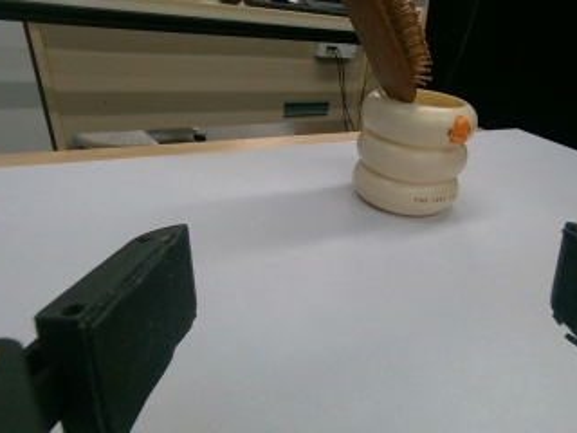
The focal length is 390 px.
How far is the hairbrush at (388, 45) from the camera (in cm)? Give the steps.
Actual size ≈ 4.4 cm
Opposite edges: (368, 55), (422, 30)
Size in the image = √((422 - 368)² + (55 - 30)²) = 60 px
Distance = focal length × actual size / size in the image = 390 × 4.4 / 60 = 28.6 cm
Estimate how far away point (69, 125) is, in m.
1.25
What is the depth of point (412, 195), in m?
0.34
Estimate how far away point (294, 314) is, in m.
0.23
